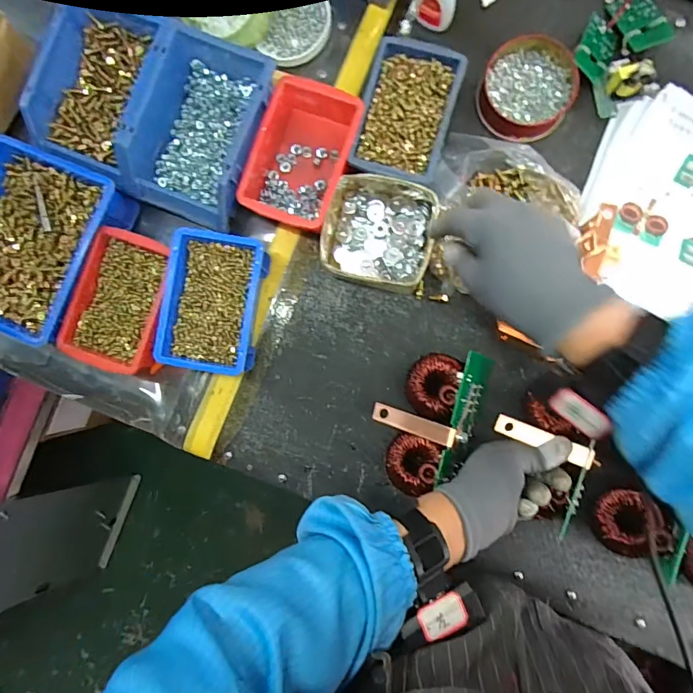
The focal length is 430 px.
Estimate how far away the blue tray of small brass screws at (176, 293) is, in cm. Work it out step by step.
Endpoints: (225, 233), (201, 372)
True span ≈ 15.8 cm
Apparent span = √((225 − 201)² + (372 − 233)²) = 141 px
Depth = focal length × true span / apparent span = 430 × 15.8 / 141 = 48.2 cm
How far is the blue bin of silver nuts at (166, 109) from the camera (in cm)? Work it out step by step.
Endpoints: (225, 42), (163, 208)
True span ≈ 19.8 cm
Apparent span = √((225 − 163)² + (208 − 42)²) = 177 px
Depth = focal length × true span / apparent span = 430 × 19.8 / 177 = 48.1 cm
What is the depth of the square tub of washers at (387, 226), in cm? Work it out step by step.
Endpoints: (324, 220), (433, 245)
True span ≈ 12.5 cm
Apparent span = √((433 − 324)² + (245 − 220)²) = 112 px
Depth = focal length × true span / apparent span = 430 × 12.5 / 112 = 48.0 cm
